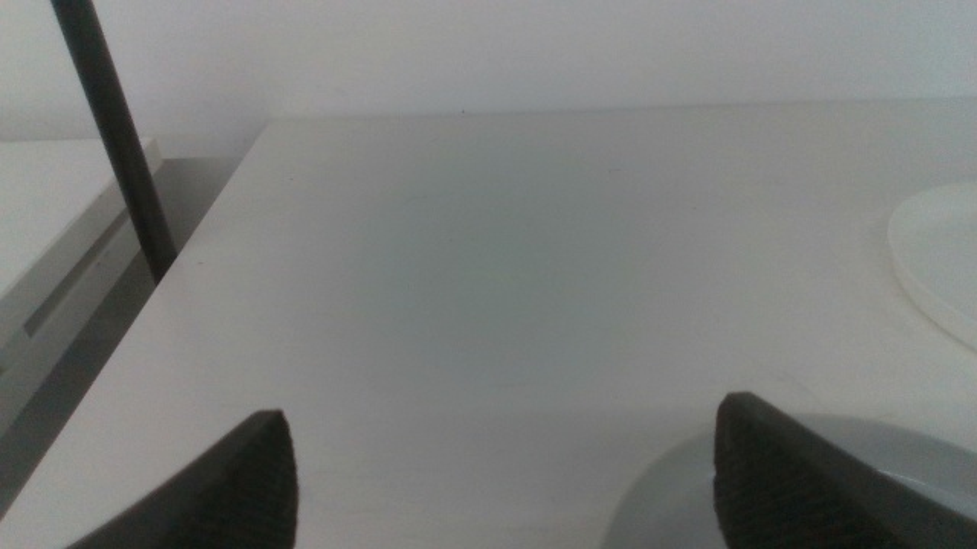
The gripper must shift which way to line up with the dark rod at x=141, y=197, left or right? Answer: left
In gripper-forward terms, how far away is the dark rod at x=141, y=197 from the tips, in inches? Answer: 12.6in
